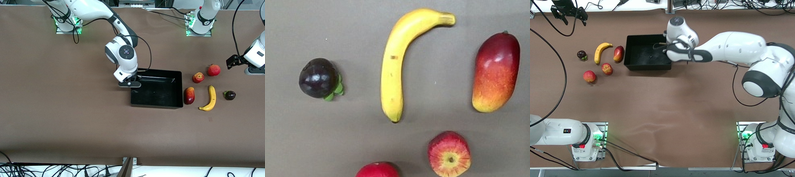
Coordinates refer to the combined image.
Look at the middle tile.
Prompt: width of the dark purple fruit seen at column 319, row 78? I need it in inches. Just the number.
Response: 2.3

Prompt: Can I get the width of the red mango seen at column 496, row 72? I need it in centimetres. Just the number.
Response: 6.0

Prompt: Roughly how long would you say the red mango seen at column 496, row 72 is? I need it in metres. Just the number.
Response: 0.115

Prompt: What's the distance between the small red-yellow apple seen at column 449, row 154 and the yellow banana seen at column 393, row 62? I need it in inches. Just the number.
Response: 6.3

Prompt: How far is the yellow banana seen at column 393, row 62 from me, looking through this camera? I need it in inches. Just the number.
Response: 18.5

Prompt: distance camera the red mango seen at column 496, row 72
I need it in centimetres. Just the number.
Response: 44.0

